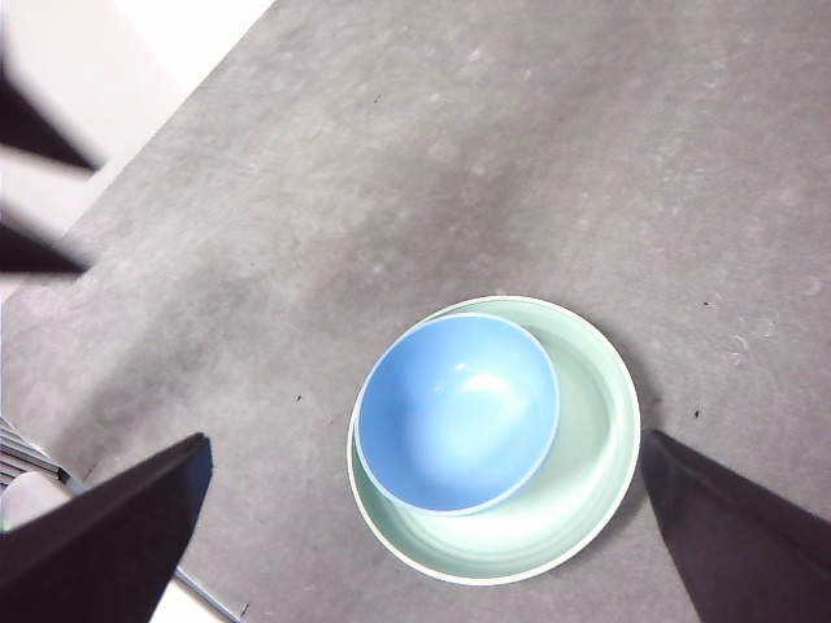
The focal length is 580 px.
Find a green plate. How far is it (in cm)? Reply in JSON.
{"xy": [512, 541], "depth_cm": 36.8}
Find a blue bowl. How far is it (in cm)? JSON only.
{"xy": [460, 401], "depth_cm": 42.9}
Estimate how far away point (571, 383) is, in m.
0.411
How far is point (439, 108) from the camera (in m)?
0.632
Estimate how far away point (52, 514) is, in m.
0.088
